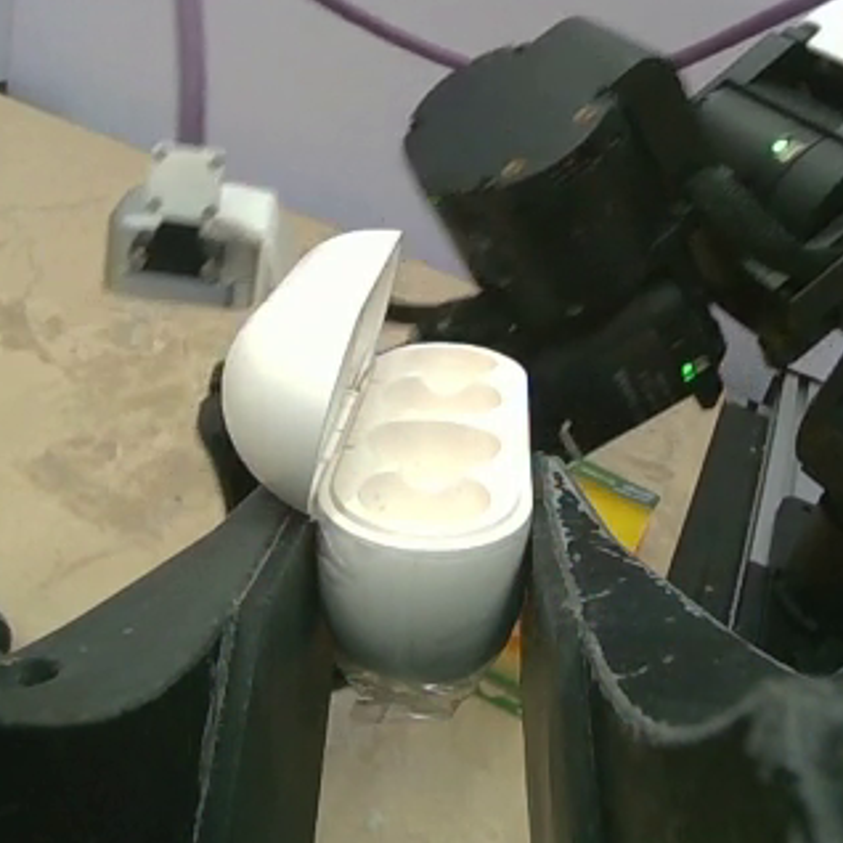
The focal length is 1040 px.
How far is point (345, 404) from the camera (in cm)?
11.8
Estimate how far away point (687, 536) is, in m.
0.577
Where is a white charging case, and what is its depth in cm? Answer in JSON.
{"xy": [396, 446], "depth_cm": 11.8}
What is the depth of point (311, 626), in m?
0.106
